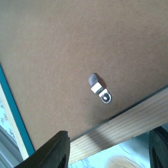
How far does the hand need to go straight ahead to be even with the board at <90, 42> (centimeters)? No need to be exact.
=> 5 centimeters
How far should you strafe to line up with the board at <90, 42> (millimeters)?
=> 10 millimeters left
